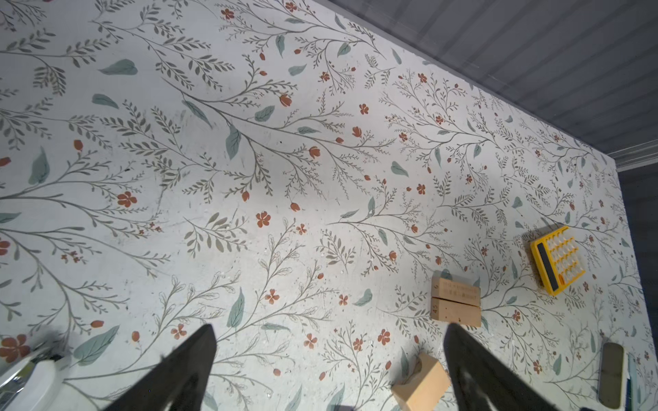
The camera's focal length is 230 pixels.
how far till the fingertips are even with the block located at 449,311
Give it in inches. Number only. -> 6
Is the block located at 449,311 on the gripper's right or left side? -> right
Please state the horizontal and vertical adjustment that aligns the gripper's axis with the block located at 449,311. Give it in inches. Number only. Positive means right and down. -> (6, 7)
